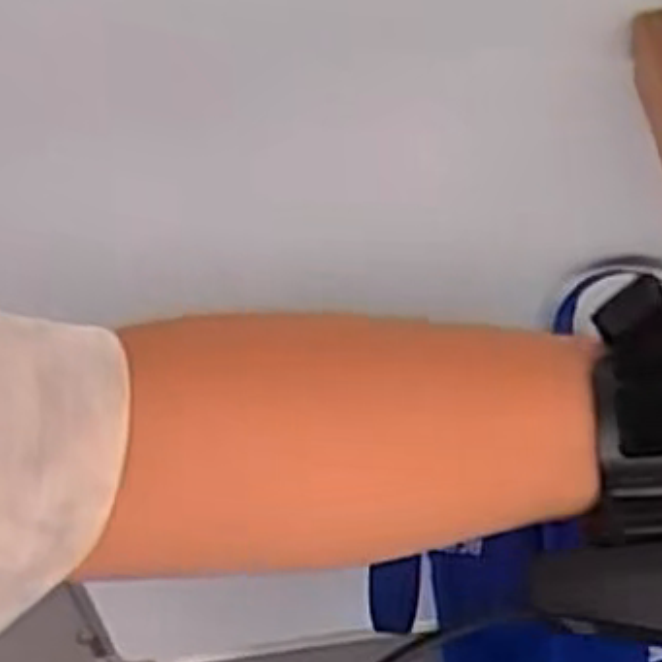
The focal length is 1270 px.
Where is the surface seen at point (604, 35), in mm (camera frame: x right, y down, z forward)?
(153, -164, 710)

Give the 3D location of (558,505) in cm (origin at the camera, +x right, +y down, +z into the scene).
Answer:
(6.7, 5.2, 36.9)

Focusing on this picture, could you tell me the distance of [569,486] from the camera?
36.1 cm

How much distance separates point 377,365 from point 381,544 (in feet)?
0.194

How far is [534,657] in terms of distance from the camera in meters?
0.957

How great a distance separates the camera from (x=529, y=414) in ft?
1.168

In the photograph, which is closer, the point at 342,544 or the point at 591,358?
the point at 591,358

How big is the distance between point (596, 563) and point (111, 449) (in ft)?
0.469

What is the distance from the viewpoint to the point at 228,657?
1.258 m

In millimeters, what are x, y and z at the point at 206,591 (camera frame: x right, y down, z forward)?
(-119, 250, 1216)

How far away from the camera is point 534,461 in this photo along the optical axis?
36.0cm

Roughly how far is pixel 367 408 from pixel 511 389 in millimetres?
43

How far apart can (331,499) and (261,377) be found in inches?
1.67

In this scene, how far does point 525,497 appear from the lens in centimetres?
37.0

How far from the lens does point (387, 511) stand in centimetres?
38.0

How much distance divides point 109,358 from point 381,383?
0.077 meters

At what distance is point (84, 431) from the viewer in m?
0.360

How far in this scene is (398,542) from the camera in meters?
0.387

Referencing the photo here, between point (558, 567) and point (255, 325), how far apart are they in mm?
115
